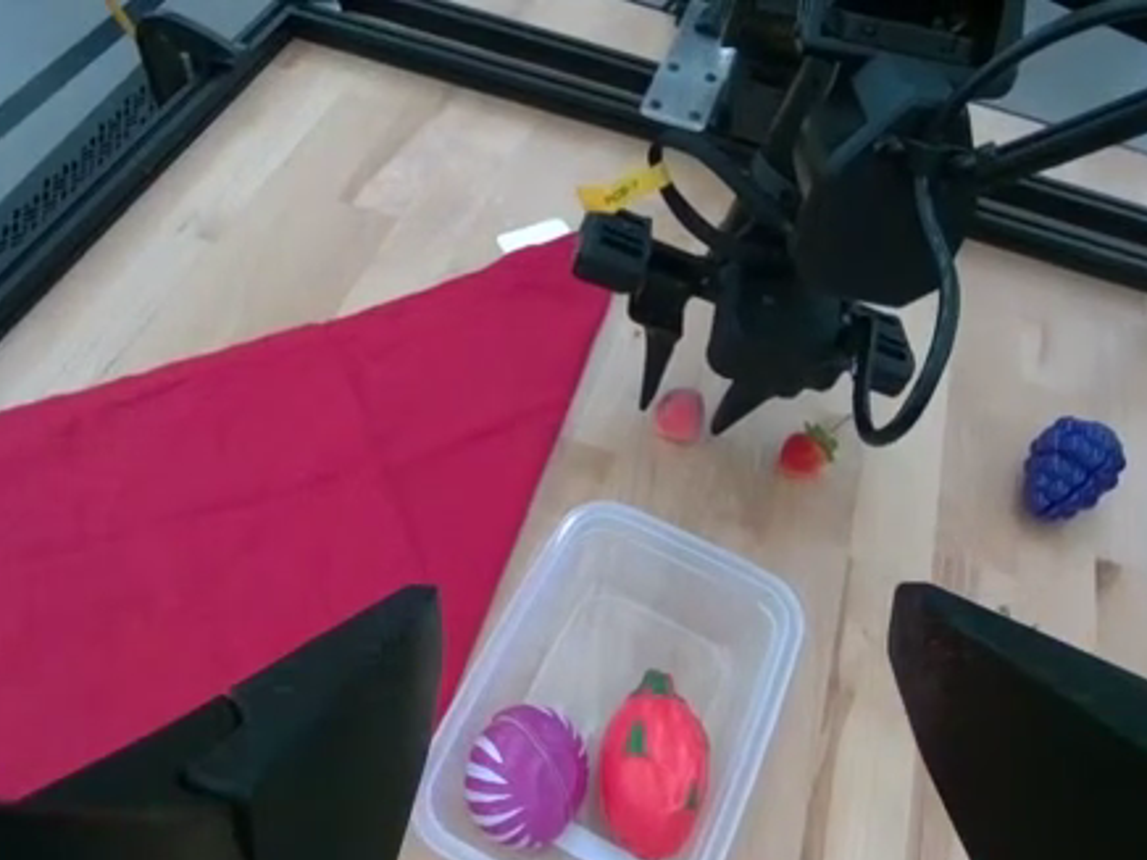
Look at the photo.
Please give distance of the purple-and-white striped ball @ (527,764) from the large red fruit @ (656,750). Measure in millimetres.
53 millimetres
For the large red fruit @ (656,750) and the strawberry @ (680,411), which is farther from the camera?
The strawberry
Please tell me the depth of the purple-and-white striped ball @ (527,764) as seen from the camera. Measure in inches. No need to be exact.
13 inches
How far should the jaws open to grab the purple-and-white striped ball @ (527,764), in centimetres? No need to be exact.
5 centimetres
